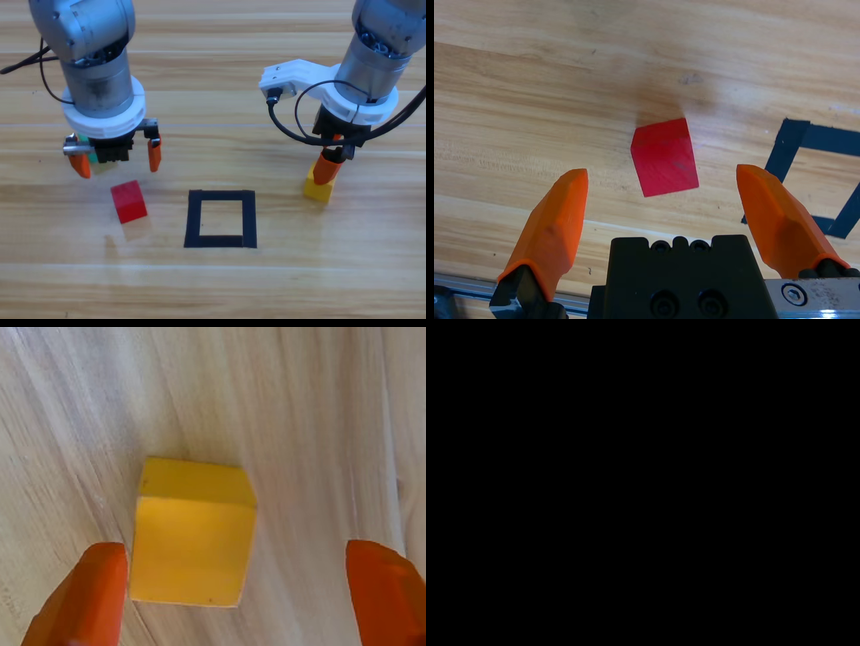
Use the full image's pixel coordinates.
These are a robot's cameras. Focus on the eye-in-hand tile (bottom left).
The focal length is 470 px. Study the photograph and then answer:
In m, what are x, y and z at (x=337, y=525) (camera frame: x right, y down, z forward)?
(0.053, 0.017, 0.195)

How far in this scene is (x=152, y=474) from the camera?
0.541ft

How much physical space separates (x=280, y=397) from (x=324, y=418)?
0.062 ft

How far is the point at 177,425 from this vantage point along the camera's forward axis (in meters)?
0.176

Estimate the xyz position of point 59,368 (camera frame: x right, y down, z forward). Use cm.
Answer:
(-5.3, -4.1, 16.7)

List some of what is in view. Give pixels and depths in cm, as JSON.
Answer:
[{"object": "yellow cube", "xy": [193, 533], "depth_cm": 15.1}]

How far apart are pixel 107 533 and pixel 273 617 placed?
0.086 m

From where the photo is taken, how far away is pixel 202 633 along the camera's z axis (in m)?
0.211

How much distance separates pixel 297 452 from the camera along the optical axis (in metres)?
0.183

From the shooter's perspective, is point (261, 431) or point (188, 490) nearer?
point (188, 490)

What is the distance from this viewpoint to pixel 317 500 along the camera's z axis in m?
0.190

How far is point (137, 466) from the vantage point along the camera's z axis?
18.1cm

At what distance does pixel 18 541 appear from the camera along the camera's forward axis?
189 mm

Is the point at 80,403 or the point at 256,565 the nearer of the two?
the point at 80,403

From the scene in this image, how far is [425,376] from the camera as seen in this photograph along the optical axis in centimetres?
17.5

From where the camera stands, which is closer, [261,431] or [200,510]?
[200,510]

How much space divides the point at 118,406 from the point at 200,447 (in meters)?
0.034

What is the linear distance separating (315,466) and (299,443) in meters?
0.012
